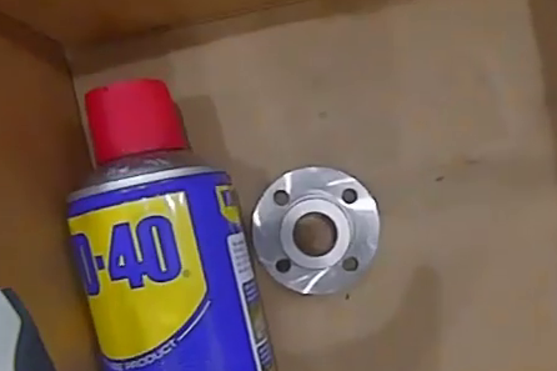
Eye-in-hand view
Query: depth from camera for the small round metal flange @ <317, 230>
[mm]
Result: I'd say 262 millimeters.
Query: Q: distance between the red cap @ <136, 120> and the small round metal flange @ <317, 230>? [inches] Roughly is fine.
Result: ~3 inches
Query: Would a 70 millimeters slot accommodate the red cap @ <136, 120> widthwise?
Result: yep
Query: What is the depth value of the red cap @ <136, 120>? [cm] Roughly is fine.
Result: Maybe 22 centimeters.
